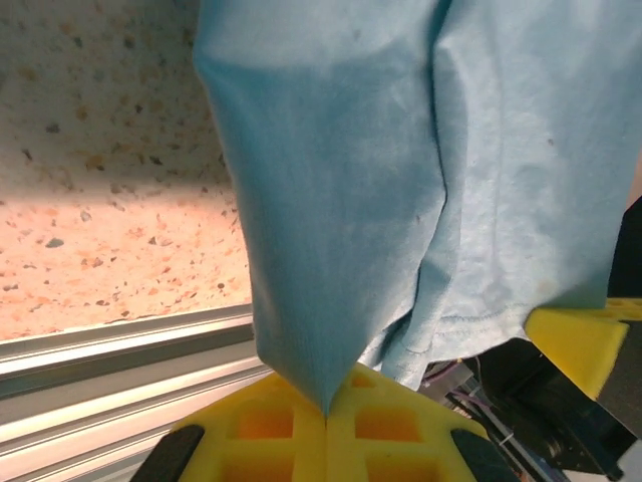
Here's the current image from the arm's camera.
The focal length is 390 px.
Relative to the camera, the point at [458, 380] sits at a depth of 23.0 in.
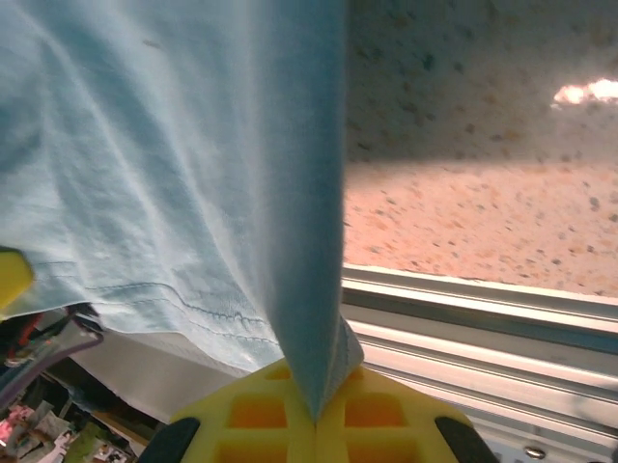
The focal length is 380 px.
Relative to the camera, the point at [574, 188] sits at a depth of 3.9 in.
